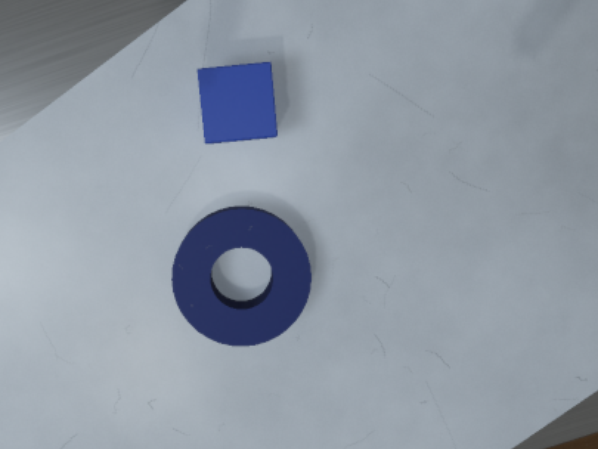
[INFO] the block at pixel (x=238, y=102) distance to camera: 12 inches.
[INFO] camera depth of the surface at (x=198, y=28): 13 inches.
[INFO] camera range to the surface at (x=3, y=393): 13 inches.
